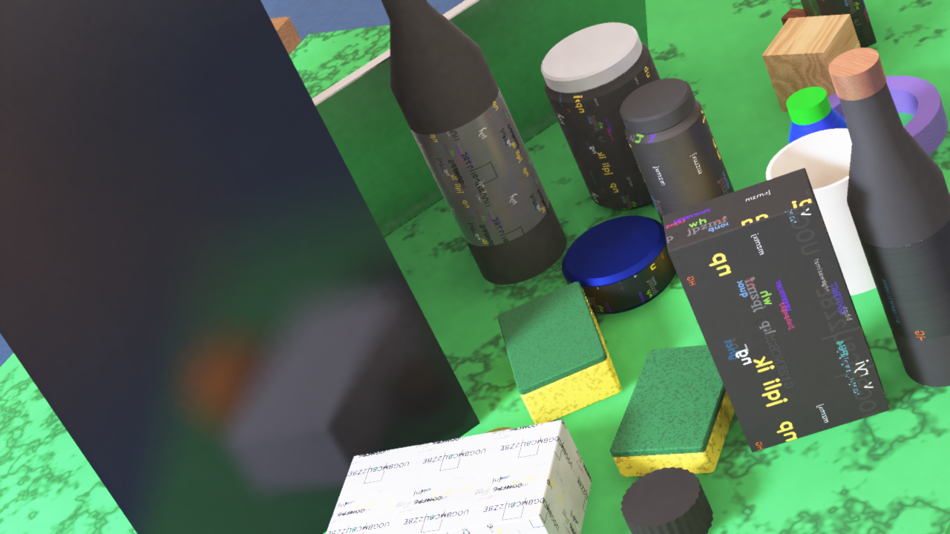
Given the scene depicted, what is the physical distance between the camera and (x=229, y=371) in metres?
1.20

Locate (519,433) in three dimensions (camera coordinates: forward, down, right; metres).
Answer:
(1.186, 0.111, 0.029)

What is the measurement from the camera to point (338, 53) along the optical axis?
1955 mm

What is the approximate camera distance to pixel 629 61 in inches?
55.02

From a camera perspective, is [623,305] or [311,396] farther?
[623,305]

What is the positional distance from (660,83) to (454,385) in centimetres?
28.2

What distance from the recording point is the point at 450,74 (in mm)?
1344

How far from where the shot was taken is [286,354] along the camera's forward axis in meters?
1.22

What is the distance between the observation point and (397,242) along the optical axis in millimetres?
1571

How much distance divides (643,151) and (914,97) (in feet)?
0.74

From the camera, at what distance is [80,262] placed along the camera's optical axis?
112.6 centimetres

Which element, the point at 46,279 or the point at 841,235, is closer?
the point at 46,279

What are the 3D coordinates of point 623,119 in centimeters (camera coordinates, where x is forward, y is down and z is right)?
(134.2, -11.1, 11.2)

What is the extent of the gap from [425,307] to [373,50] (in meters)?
0.53

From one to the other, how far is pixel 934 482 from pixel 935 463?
0.02m

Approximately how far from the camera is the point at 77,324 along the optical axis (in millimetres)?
1139
